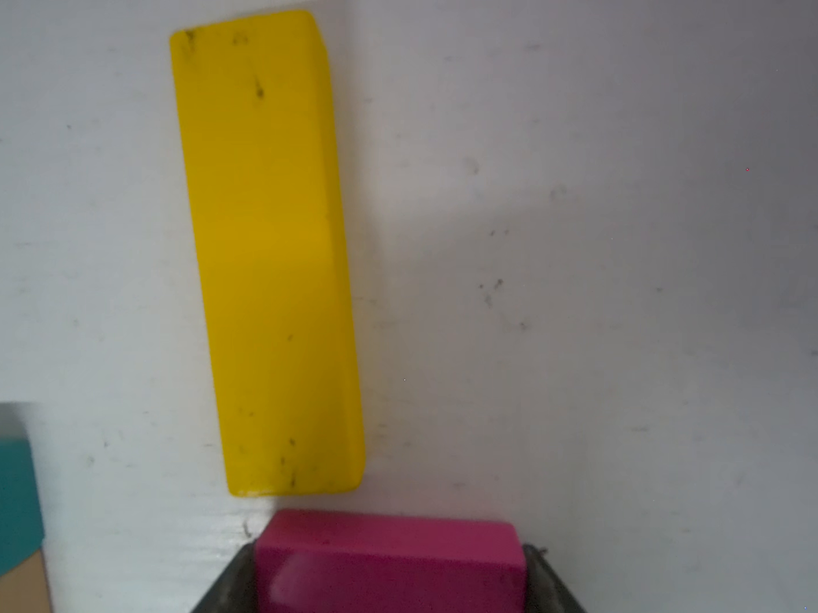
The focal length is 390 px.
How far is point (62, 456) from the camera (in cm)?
10.0
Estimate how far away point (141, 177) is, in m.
0.09
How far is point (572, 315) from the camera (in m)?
0.09
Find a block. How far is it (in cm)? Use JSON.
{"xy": [252, 90], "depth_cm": 7.5}
